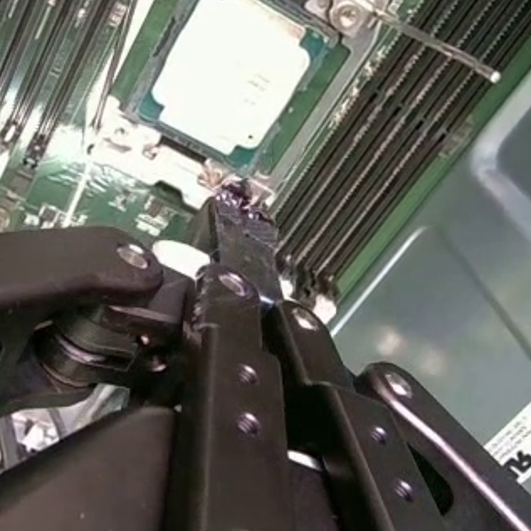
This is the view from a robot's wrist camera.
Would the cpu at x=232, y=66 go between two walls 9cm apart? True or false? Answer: True
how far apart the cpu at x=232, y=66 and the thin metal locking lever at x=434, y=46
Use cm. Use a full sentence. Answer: The cpu at x=232, y=66 and the thin metal locking lever at x=434, y=46 are 6.8cm apart.
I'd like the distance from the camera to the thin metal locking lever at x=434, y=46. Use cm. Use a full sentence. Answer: The camera sees the thin metal locking lever at x=434, y=46 at a depth of 22.1cm.
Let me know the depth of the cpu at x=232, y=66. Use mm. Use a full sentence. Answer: Measured from the camera, the cpu at x=232, y=66 is 219mm away.
